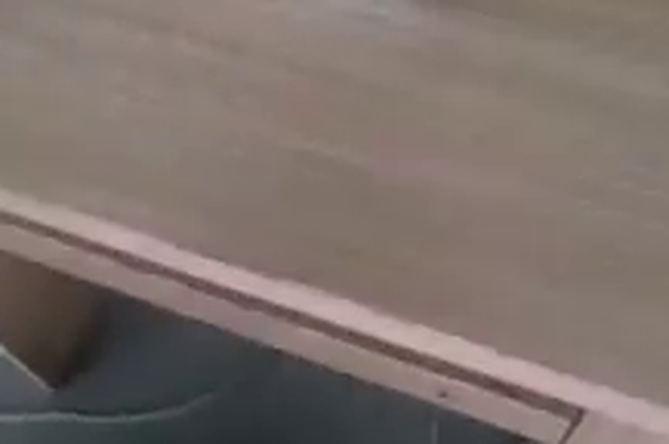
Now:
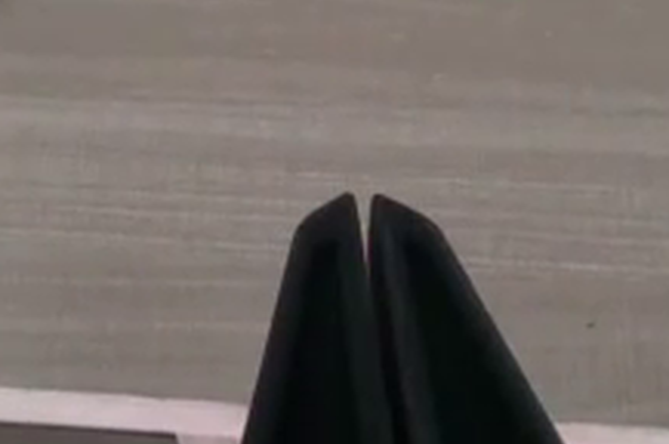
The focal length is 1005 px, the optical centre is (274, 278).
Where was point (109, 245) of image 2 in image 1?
[592, 216]
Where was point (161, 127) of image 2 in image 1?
[663, 95]
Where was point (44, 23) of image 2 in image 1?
out of view
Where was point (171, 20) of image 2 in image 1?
out of view
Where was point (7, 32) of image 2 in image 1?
out of view
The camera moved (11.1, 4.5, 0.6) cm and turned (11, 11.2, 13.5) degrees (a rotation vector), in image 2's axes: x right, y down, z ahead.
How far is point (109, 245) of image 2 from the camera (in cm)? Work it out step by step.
Match in image 1: (592, 216)
Lens distortion: small
Without the rotation = (592, 216) rotated by (-11, -11.2, -13.5) degrees = (387, 360)
Parallax in x = 387 − 109 = 278 px
Pixels from centre = 387 − 274 = 113 px
Depth = (focal length × move right − pixels from centre × move ahead) / parallax = (1005 × 11.1 − 113 × 0.6) / 278 = (11155.5 − 67.8) / 278 = 11087.7 / 278 = 39.9 cm
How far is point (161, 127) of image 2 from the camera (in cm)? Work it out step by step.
Match in image 1: (663, 95)
Lens distortion: small
Without the rotation = (663, 95) rotated by (-11, -11.2, -13.5) degrees = (419, 236)
Parallax in x = 419 − 161 = 258 px
Pixels from centre = 419 − 274 = 145 px
Depth = (focal length × move right − pixels from centre × move ahead) / parallax = (1005 × 11.1 − 145 × 0.6) / 258 = (11155.5 − 87) / 258 = 11068.5 / 258 = 42.9 cm
